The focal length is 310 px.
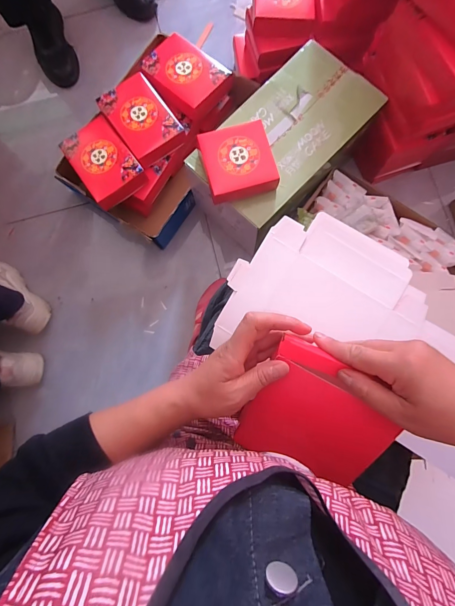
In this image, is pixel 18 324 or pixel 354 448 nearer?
pixel 354 448

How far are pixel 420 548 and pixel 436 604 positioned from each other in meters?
0.032

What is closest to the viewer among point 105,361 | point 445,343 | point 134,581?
point 134,581

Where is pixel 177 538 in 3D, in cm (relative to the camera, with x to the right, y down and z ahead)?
(-2.6, 12.5, 16.3)

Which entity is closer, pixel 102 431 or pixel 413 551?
pixel 413 551

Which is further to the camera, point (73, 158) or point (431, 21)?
point (73, 158)

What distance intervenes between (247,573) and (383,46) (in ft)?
2.820

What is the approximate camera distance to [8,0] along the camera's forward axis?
791 millimetres

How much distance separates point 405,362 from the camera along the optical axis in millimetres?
240

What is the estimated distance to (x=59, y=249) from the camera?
0.841 meters

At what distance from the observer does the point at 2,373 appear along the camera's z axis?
701 mm

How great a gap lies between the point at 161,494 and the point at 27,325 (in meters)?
0.750

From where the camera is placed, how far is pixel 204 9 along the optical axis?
3.046 feet

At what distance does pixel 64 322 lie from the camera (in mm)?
818

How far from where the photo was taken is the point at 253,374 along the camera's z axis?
28.5 cm

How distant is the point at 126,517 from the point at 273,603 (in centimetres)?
8.5

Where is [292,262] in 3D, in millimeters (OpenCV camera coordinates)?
(78, -50, 375)

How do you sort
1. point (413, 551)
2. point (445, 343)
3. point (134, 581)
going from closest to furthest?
point (134, 581) → point (413, 551) → point (445, 343)

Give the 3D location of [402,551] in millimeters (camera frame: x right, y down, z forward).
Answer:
(106, 151, 190)

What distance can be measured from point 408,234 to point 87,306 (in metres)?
0.821

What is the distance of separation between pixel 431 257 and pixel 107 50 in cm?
112.4

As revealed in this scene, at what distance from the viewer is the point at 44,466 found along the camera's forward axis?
27.6cm

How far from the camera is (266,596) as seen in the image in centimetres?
15.5
